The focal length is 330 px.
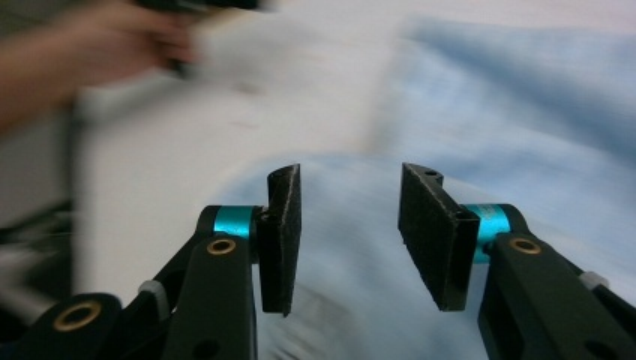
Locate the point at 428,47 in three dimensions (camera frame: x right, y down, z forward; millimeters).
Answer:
(98, -117, 287)

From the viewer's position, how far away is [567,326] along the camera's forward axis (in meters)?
0.047

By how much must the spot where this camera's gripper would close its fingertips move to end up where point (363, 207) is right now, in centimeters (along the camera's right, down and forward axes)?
(1.9, 1.0, 8.3)

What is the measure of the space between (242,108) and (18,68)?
0.633ft

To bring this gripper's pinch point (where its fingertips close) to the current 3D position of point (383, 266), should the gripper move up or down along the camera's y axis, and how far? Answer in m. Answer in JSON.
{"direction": "down", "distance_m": 0.039}

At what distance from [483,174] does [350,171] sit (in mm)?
80

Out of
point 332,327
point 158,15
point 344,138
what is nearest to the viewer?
point 332,327

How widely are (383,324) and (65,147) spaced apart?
1.095 feet

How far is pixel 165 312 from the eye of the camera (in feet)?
0.211

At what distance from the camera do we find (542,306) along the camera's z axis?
50 millimetres

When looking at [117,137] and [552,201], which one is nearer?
[552,201]

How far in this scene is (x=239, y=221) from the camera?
7.8cm

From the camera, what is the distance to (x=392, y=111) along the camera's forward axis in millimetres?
244

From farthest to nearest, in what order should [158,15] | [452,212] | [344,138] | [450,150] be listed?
1. [158,15]
2. [344,138]
3. [450,150]
4. [452,212]

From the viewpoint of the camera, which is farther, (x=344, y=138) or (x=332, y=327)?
(x=344, y=138)

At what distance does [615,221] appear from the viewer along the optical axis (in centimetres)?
16.0

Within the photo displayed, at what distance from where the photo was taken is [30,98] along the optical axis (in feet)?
0.958

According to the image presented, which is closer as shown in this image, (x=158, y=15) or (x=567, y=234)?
(x=567, y=234)

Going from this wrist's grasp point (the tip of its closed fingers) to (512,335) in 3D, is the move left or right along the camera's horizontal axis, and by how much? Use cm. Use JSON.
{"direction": "right", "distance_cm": 2.8}

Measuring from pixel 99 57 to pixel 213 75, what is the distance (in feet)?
0.326

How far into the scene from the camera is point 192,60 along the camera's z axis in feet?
1.040

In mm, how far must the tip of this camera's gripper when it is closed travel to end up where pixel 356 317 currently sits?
75

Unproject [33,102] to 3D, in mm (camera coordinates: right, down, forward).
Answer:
(-260, -70, 296)

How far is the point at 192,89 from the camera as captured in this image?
12.95 inches

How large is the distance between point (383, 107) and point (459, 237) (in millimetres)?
192

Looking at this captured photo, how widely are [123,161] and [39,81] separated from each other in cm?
10.7

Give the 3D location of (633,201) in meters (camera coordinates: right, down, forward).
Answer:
(0.160, 0.011, 0.164)
